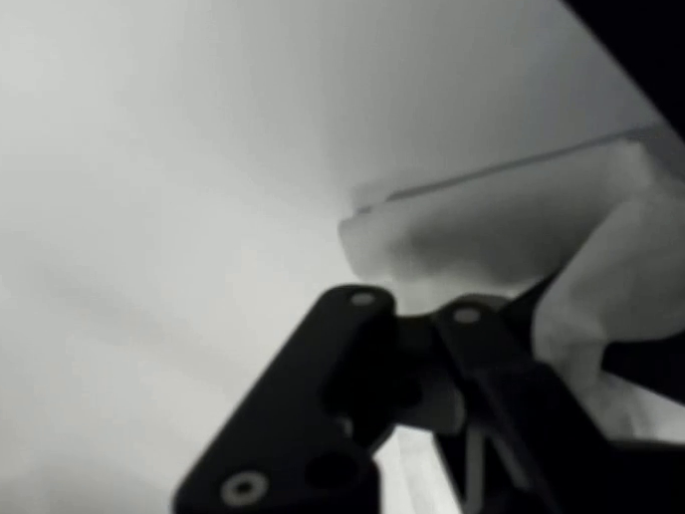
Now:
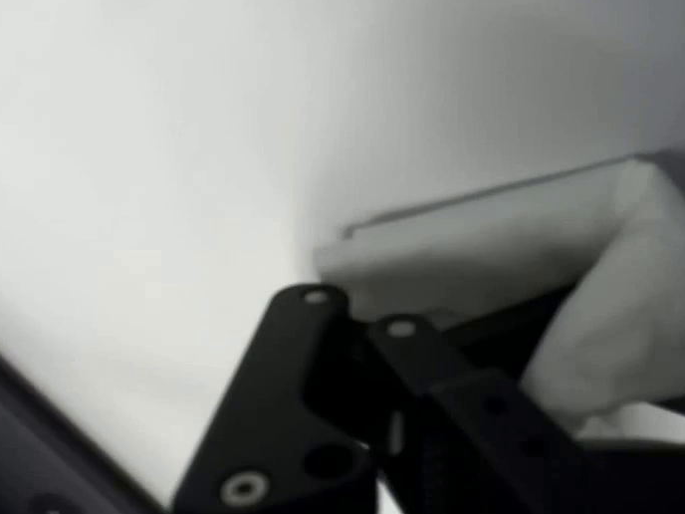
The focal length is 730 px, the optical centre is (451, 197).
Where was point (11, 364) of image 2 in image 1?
out of view
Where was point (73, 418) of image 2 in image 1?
out of view
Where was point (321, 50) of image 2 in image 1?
out of view
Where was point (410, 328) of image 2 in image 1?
on the gripper
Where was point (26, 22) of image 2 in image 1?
out of view
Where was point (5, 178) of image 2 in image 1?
out of view
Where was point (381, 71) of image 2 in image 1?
out of view
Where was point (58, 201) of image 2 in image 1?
out of view
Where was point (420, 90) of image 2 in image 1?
out of view
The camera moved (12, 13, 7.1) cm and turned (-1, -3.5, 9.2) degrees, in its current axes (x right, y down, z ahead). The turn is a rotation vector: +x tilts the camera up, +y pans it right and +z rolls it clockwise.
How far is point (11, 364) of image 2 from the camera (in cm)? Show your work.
In image 1: out of view, so can't triangulate
Depth by eye ≈ 16.2 cm
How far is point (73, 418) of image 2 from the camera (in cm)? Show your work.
In image 1: out of view, so can't triangulate
Depth by eye ≈ 16.8 cm
